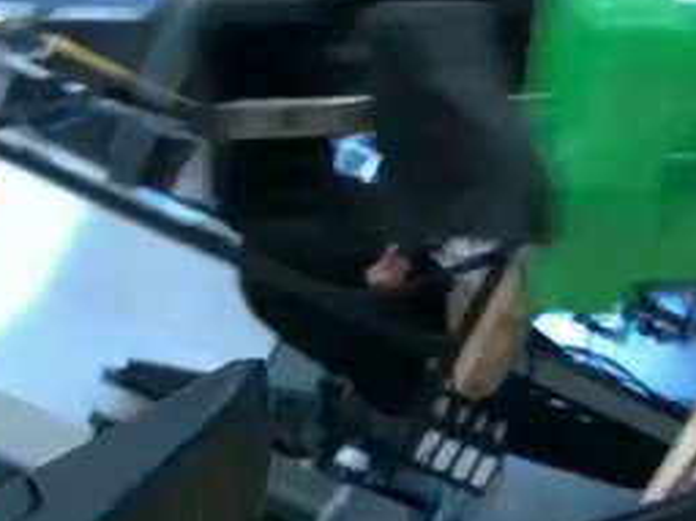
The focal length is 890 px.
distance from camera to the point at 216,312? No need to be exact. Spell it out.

Four hundred sixty-six centimetres

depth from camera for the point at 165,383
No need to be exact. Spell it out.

Four hundred fifty-nine centimetres

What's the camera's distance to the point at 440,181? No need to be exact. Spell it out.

Twenty centimetres

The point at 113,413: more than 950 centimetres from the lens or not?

No

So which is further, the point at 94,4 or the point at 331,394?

The point at 94,4

